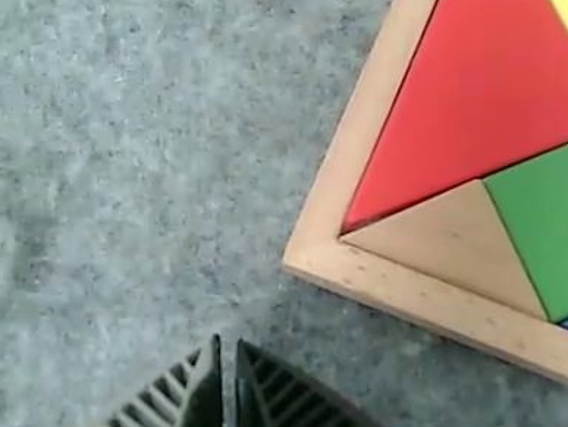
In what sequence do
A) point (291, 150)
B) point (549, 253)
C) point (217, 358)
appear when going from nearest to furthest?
point (217, 358) < point (549, 253) < point (291, 150)

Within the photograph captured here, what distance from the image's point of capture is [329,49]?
172 millimetres

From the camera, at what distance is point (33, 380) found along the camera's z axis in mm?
150

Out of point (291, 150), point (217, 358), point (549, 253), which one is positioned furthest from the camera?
point (291, 150)

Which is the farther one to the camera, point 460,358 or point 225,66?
point 225,66

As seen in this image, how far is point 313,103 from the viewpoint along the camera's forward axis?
0.17 metres

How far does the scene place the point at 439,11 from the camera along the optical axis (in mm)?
163

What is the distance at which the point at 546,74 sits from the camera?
157 millimetres

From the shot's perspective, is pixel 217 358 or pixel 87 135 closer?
pixel 217 358

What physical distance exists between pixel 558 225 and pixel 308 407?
0.07 metres

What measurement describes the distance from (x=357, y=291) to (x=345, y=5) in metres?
0.08

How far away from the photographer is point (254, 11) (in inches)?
6.94

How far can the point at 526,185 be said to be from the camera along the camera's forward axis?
14.9cm

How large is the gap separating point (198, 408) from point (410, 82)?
0.300 feet

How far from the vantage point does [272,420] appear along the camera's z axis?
0.343ft

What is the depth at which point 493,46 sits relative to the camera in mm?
160

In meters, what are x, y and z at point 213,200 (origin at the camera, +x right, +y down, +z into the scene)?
(-0.017, -0.003, 0.162)

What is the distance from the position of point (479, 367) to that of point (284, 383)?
0.176 feet

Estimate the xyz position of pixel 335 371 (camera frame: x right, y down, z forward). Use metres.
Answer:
(0.012, 0.036, 0.148)

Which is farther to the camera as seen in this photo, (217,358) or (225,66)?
(225,66)

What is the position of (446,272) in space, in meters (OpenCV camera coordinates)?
(0.036, 0.013, 0.145)

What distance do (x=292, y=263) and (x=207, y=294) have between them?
0.02m
